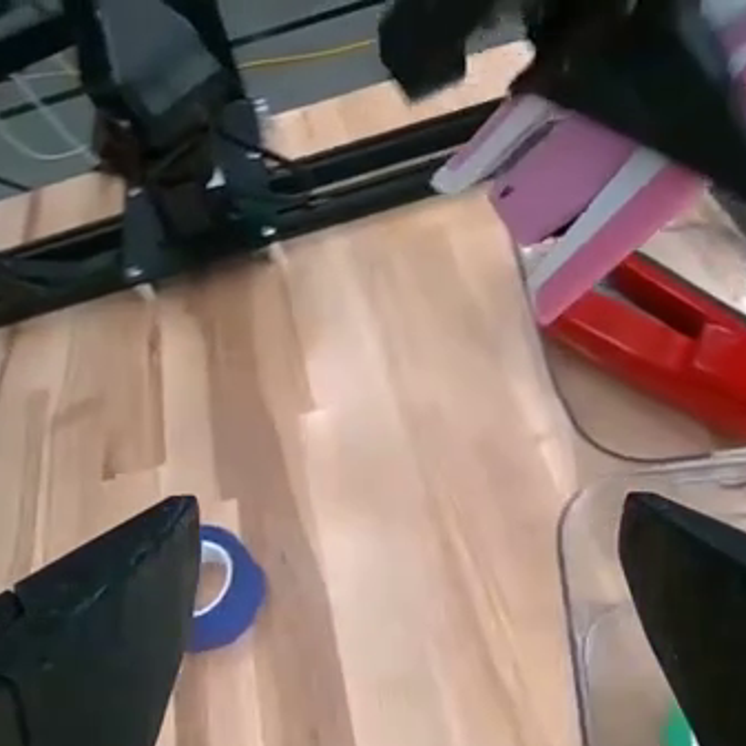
Would pushing the blue tape roll away from the pink stapler send it rightward in this image?
no

Would it be incorrect to say the blue tape roll sits farther from the lens than the pink stapler?
no

Starting a slow downward pan at the top of the picture, which would a viewer see before the other: the blue tape roll or the pink stapler?
the pink stapler

If I poke the right side of the blue tape roll, as seen in the image, does it move closer to the pink stapler?
no

If you ran a tape measure from the lens to each object, which of the pink stapler or the blue tape roll would give the larger reading?
the blue tape roll

